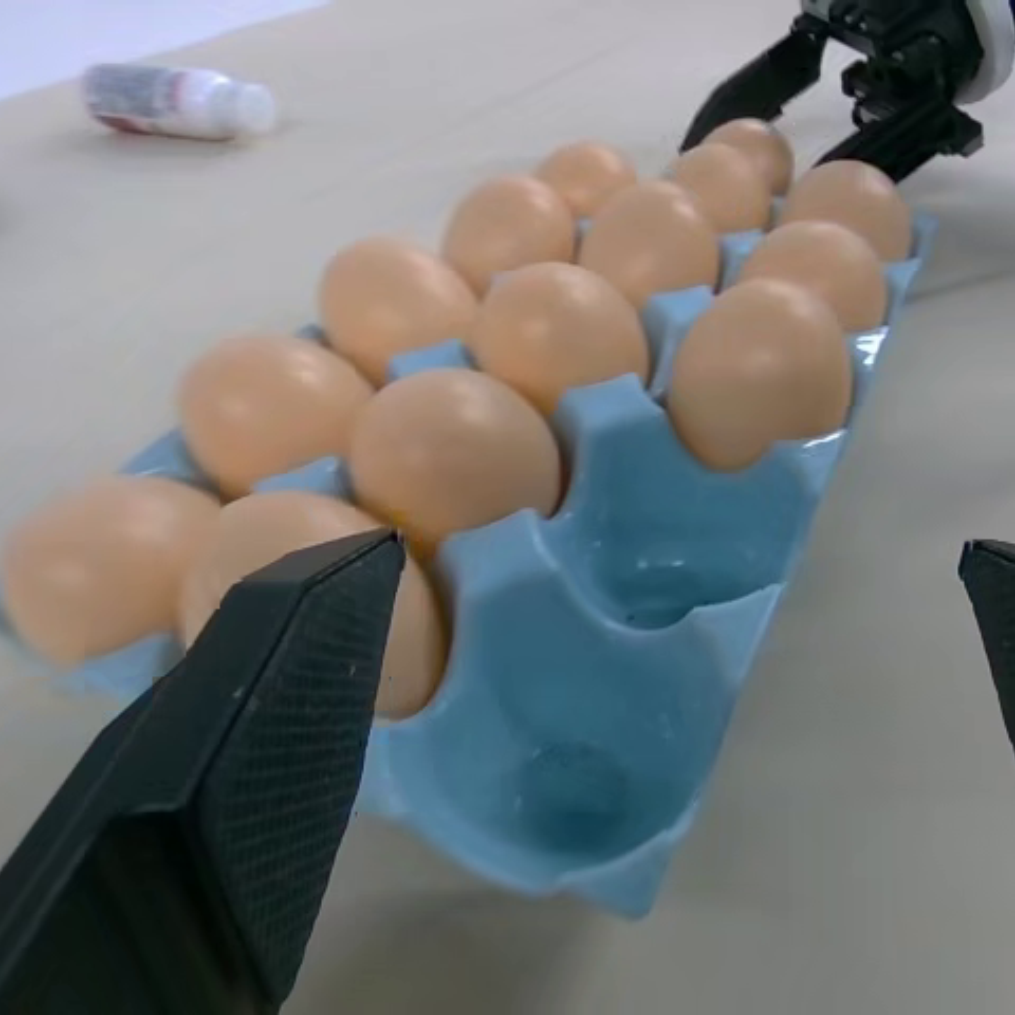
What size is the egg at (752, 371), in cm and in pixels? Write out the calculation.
Actual size ≈ 4.3 cm
Endpoints: (667, 407), (843, 333)
Size in pixels = sqrt((843 - 667)^2 + (407 - 333)^2) = 191 px
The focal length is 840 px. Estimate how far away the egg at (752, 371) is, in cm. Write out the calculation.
Distance = focal length * actual size / size in pixels = 840 * 4.3 / 191 = 18.9 cm
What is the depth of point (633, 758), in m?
0.146
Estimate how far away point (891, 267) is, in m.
0.251
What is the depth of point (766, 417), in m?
0.180
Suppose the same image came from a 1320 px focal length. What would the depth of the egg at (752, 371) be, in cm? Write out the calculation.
Distance = focal length * actual size / size in pixels = 1320 * 4.3 / 191 = 29.7 cm
